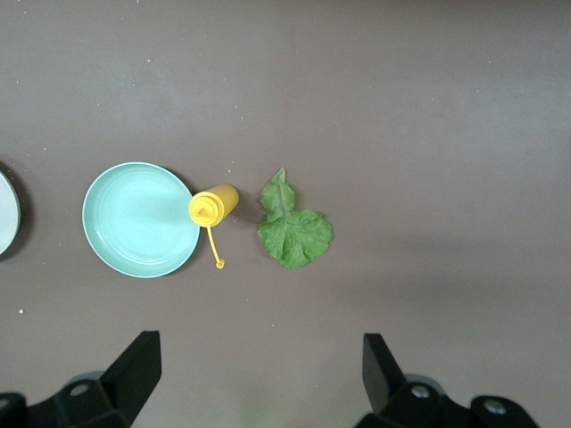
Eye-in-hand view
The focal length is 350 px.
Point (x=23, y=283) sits 627 mm from the camera.
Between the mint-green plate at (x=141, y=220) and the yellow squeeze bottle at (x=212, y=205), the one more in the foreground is the yellow squeeze bottle.
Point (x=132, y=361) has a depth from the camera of 123 mm.
